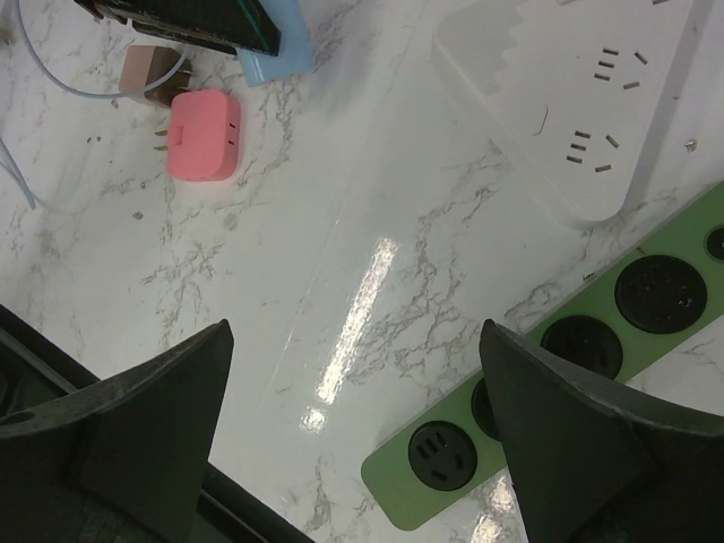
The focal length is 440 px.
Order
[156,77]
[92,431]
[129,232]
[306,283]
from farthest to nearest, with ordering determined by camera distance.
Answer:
[129,232]
[156,77]
[306,283]
[92,431]

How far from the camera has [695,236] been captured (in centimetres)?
20.1

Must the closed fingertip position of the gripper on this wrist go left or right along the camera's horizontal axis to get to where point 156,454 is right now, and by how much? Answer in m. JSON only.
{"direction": "left", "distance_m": 0.042}

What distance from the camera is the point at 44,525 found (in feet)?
0.21

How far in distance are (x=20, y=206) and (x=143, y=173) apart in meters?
0.15

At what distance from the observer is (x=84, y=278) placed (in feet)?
1.25

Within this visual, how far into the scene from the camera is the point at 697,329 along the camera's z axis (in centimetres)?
20.0

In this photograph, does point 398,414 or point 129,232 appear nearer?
point 398,414

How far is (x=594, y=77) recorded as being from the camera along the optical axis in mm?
214

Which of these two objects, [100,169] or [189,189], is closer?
[189,189]

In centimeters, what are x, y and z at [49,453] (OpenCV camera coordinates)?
(-4.4, 2.6, 6.2)

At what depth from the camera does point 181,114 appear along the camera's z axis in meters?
0.33

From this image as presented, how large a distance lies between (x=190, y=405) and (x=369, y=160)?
0.21 m

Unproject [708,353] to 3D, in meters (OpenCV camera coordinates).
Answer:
(0.176, 0.041, 0.221)

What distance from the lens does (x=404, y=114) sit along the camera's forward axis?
0.29 metres

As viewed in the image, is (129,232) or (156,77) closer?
(156,77)

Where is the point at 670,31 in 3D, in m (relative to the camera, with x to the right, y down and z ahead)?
(0.148, -0.115, 0.208)

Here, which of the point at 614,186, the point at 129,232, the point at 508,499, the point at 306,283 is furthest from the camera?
the point at 129,232

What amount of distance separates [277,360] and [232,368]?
3.9 cm

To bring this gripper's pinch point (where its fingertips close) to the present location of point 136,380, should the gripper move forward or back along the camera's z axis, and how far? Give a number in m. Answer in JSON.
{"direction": "back", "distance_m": 0.053}

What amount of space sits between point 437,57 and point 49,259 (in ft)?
1.24

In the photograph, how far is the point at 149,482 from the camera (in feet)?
0.30

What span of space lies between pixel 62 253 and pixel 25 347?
10.0 cm

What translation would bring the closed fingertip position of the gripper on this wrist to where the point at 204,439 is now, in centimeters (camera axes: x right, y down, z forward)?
(-4.2, 2.6, -2.6)

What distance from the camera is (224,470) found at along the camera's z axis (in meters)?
0.32

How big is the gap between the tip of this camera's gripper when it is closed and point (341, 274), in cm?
14.8

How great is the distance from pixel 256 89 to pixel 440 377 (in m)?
0.24
